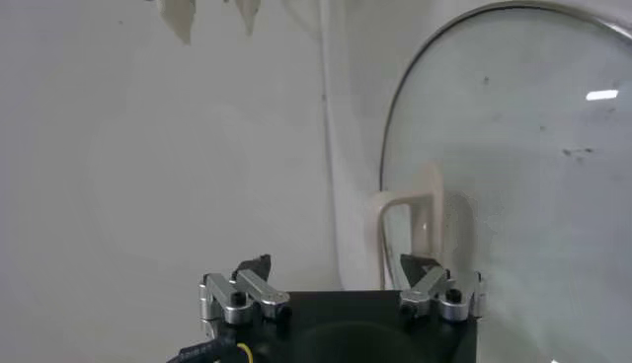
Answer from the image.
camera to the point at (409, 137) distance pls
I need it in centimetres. around 29.9 cm
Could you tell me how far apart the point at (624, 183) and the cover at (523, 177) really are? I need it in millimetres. around 48 mm
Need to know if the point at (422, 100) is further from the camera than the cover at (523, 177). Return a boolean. true
